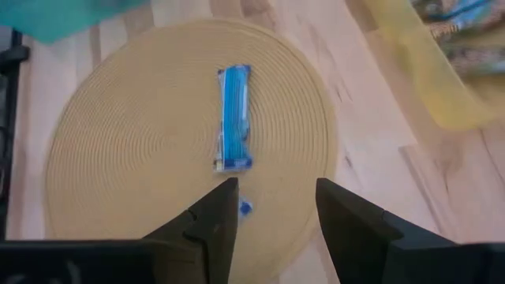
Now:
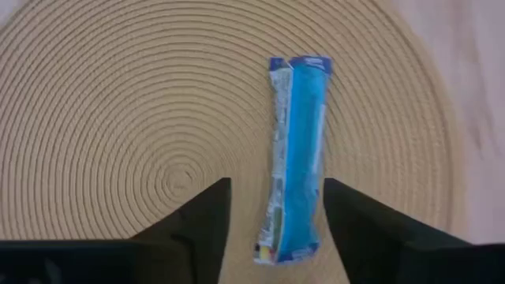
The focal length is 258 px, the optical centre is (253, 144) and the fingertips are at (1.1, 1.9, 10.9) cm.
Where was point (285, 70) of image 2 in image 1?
[223, 71]
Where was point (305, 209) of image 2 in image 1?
[238, 135]
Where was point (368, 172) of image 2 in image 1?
[276, 117]
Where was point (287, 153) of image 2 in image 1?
[224, 108]
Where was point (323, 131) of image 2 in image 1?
[247, 98]
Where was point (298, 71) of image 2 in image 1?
[230, 70]
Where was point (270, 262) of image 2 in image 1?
[221, 168]
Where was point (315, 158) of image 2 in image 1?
[243, 111]
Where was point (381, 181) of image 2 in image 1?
[284, 120]
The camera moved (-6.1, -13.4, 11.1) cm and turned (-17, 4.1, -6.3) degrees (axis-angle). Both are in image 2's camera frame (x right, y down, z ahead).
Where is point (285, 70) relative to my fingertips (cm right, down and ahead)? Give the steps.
In image 1: (223, 71)
Lens distortion: small
Corrected for the turn = (223, 71) rotated by (17, -4.1, 6.3) degrees = (212, -28)
Shift in y = -28 - 70 = -98 px
Pixels from centre = -28 - 144 = -172 px
Depth = (focal length × move down - pixels from centre × move ahead) / shift = (258 × (-13.4) - (-172) × 11.1) / (-98) = (-3457.2 - (-1909.2)) / (-98) = -1548 / (-98) = 15.8 cm
Right of the camera = (x - centre x) × depth / focal length = (285 - 253) × 15.8 / 258 = 2.0 cm
Down from the camera = (y - centre y) × depth / focal length = (70 - 144) × 15.8 / 258 = -4.5 cm
Offset = (right, down, depth) - fingertips = (2.0, -4.5, 15.8) - (1.1, 1.9, 10.9) = (0.9, -6.4, 4.9) cm
Would closing now pinch that exact spot? no
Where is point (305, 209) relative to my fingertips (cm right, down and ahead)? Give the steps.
In image 1: (238, 135)
Lens distortion: small
Corrected for the turn = (238, 135) rotated by (17, -4.1, 6.3) degrees = (223, 52)
Shift in y = 52 - 209 = -157 px
Pixels from centre = 52 - 144 = -92 px
Depth = (focal length × move down - pixels from centre × move ahead) / shift = (258 × (-13.4) - (-92) × 11.1) / (-157) = (-3457.2 - (-1021.2)) / (-157) = -2436 / (-157) = 15.5 cm
Right of the camera = (x - centre x) × depth / focal length = (305 - 253) × 15.5 / 258 = 3.1 cm
Down from the camera = (y - centre y) × depth / focal length = (209 - 144) × 15.5 / 258 = 3.9 cm
Offset = (right, down, depth) - fingertips = (3.1, 3.9, 15.5) - (1.1, 1.9, 10.9) = (2.0, 2.0, 4.6) cm
Would closing now pinch that exact spot? no
